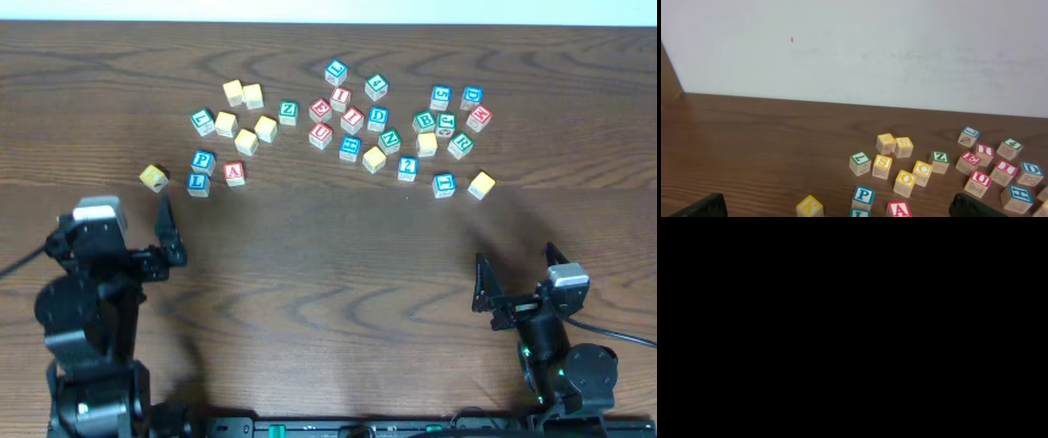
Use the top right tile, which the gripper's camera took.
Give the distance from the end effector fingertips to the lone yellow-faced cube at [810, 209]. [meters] 0.264
